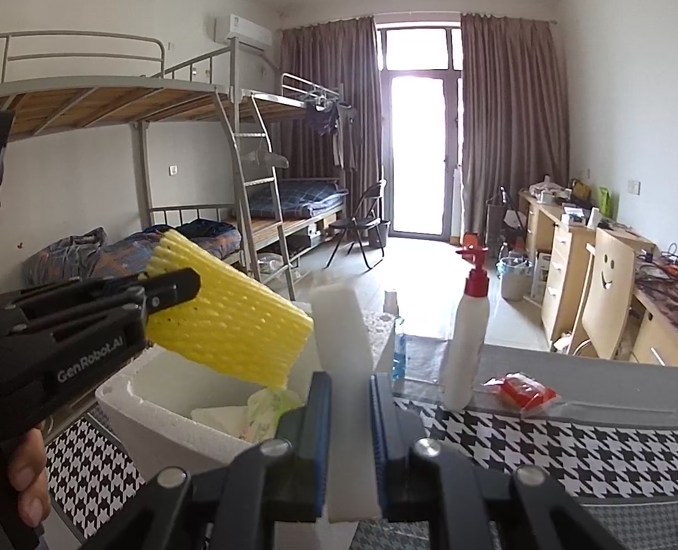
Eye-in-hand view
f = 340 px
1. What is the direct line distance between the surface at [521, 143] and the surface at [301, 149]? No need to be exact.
2.5 m.
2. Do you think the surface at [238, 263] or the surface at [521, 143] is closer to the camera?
The surface at [238, 263].
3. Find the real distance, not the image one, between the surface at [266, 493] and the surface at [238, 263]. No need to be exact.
2.2 m.
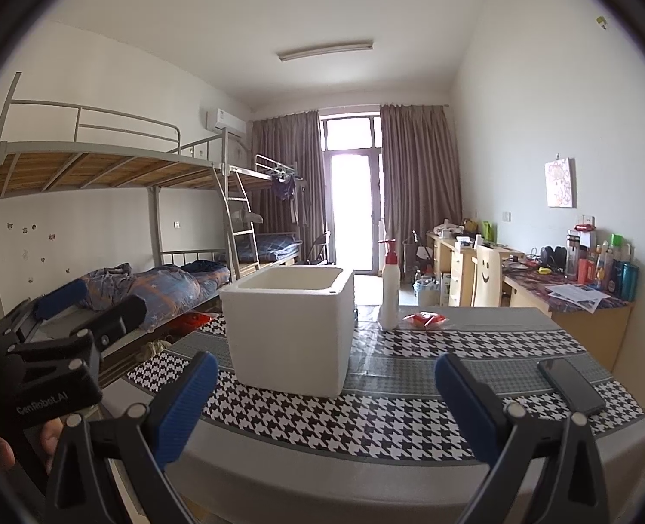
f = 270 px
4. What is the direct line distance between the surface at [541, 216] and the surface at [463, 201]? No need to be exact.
2.2 m.
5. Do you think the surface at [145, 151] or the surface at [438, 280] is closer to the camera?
The surface at [145, 151].
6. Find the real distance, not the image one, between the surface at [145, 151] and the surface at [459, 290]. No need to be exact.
2.4 m.
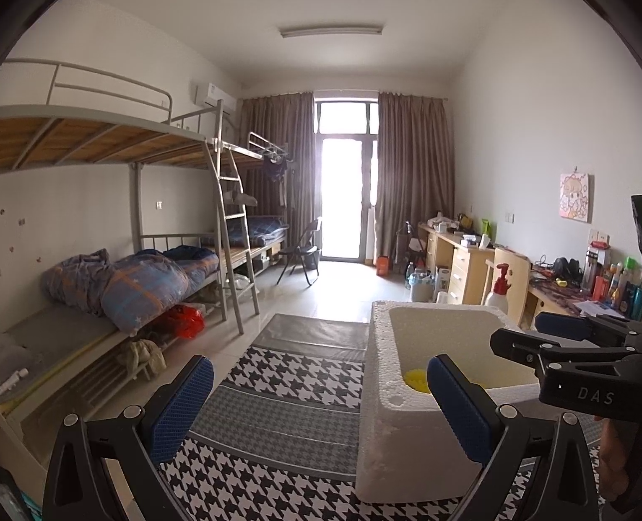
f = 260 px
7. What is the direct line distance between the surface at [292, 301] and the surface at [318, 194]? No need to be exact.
1.9 m.
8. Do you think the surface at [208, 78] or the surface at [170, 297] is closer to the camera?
The surface at [170, 297].
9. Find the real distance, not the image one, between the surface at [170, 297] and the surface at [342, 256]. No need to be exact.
3.2 m.
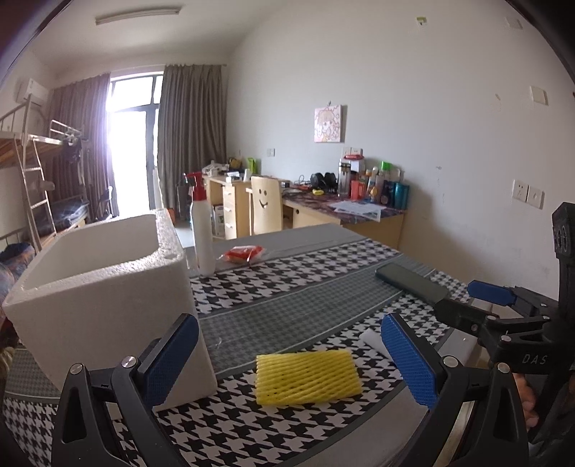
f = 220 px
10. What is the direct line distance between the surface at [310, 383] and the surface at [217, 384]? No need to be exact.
0.1 m.
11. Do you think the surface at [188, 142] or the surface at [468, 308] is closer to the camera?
The surface at [468, 308].
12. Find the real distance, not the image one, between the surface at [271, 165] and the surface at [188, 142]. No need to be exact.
1.9 m.
